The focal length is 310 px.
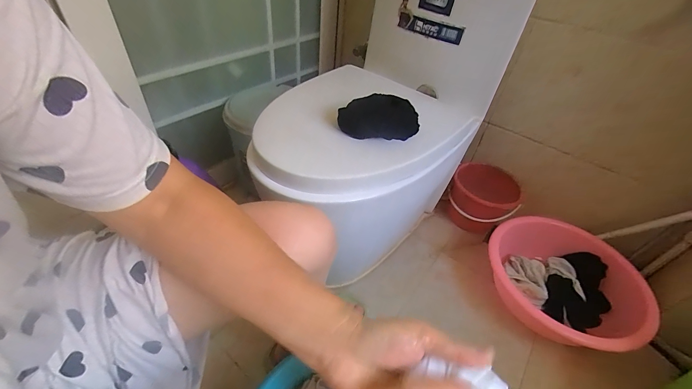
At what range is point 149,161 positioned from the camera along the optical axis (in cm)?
25.0

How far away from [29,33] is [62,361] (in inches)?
11.89

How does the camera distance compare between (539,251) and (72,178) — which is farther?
(539,251)

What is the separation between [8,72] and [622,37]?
1025 millimetres

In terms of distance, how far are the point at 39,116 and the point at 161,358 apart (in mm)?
286

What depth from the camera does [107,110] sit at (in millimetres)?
220

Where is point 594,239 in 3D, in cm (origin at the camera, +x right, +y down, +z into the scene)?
(71.2, 12.8, 88.2)

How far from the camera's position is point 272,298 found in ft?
0.833

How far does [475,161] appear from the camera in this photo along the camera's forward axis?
1.079 metres

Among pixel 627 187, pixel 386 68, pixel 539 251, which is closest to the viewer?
pixel 627 187

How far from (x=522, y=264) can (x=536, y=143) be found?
0.365m

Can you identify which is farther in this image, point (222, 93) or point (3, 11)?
point (222, 93)

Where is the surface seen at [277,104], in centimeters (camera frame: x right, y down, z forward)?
(-14.2, -18.6, 63.8)

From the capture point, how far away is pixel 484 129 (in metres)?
1.008

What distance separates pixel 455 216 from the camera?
1033mm

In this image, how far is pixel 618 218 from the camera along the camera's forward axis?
866 mm

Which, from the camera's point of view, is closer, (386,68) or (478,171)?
(478,171)

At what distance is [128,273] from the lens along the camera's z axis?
0.312 metres

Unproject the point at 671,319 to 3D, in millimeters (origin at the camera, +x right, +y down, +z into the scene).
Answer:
(816, 312, 770)

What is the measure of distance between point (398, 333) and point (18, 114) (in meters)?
0.285

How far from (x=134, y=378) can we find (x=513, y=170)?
1.077 meters

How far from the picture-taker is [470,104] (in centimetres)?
74.0

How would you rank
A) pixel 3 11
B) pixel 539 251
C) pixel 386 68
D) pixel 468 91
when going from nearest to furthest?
pixel 3 11, pixel 468 91, pixel 539 251, pixel 386 68
